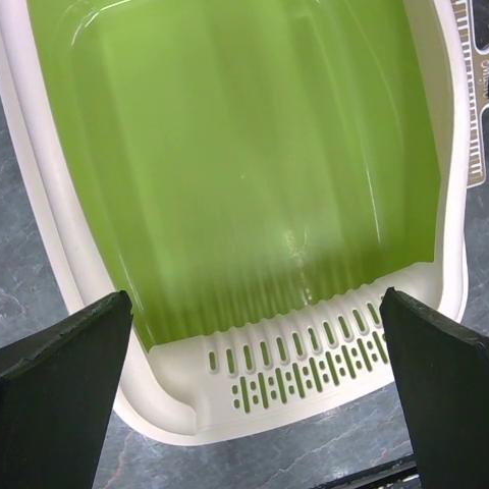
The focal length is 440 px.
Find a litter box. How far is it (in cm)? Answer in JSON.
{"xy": [240, 131], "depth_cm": 37.2}
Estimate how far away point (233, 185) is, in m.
0.38
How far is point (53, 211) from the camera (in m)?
0.21
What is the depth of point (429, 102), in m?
0.29
